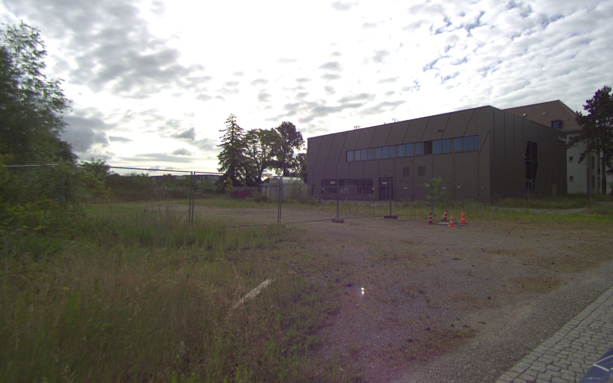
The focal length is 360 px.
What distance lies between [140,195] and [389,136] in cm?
4130

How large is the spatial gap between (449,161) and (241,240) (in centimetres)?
3696

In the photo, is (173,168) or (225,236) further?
(173,168)

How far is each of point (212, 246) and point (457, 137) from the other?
1525 inches

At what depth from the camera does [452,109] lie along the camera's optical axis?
4043 cm

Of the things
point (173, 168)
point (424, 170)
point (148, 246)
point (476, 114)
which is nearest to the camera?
point (148, 246)

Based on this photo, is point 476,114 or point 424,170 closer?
point 476,114

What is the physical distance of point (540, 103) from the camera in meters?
74.7

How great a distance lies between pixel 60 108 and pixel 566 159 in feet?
206

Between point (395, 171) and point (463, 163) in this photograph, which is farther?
point (395, 171)

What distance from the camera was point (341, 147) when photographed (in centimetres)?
5401

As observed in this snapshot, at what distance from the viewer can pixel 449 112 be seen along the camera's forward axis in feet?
133

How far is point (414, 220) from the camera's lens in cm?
1611

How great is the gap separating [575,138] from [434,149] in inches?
1337

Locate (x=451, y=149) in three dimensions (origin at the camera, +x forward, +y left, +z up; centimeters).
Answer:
(4071, -1650, 466)

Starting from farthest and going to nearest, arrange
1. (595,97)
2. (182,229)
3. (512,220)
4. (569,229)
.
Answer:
(595,97) → (512,220) → (569,229) → (182,229)

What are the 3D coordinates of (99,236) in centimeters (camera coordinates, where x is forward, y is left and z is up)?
(862, 487, -101)

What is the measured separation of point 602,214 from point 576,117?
58563 millimetres

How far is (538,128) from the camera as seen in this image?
46.2 metres

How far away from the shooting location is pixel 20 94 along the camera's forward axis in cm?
1244

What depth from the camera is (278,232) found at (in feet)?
38.4

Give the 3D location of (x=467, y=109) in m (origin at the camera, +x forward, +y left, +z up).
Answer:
(39.10, -17.62, 8.65)

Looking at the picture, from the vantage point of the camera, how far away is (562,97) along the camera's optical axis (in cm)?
7173
